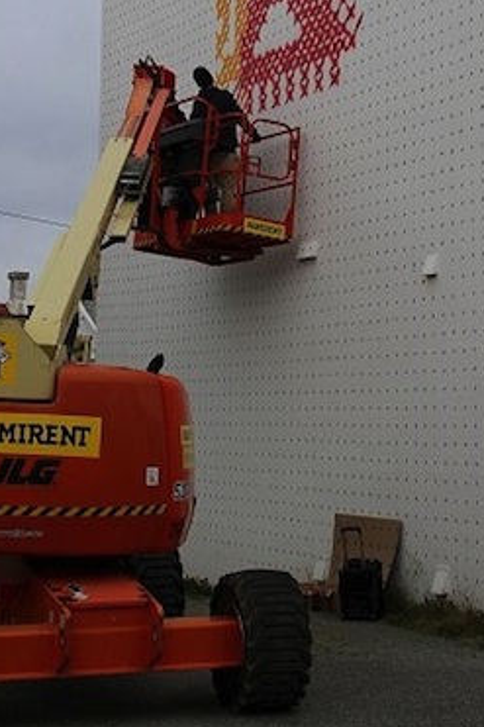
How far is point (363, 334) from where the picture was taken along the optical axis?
1578cm

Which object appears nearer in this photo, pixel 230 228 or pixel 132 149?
pixel 132 149

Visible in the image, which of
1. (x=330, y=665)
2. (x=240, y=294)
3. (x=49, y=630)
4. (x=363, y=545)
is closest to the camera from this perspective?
(x=49, y=630)

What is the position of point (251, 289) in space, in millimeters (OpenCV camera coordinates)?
(104, -789, 18071)

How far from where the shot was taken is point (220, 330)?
18.9 m

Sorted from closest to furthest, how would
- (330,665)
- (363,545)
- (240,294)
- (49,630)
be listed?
(49,630) → (330,665) → (363,545) → (240,294)

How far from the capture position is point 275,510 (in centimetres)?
1761

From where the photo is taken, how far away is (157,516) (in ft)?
33.0

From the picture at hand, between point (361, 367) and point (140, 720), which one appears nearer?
point (140, 720)

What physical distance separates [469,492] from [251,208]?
479 centimetres

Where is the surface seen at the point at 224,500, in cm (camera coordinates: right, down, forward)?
(-19, 148, 1889)

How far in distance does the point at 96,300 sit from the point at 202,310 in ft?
9.71

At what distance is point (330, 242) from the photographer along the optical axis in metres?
16.4

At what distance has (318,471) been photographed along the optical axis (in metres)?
16.7

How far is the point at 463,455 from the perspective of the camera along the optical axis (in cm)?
1406

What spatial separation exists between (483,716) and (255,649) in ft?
4.68

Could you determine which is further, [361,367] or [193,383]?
[193,383]

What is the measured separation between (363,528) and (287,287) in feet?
9.46

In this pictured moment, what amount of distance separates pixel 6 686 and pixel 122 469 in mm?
2076

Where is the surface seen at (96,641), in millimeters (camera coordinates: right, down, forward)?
(-792, 1510, 9565)

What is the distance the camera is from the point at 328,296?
16442 millimetres

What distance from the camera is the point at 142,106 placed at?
1441 centimetres

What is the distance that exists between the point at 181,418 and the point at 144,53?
39.2 ft
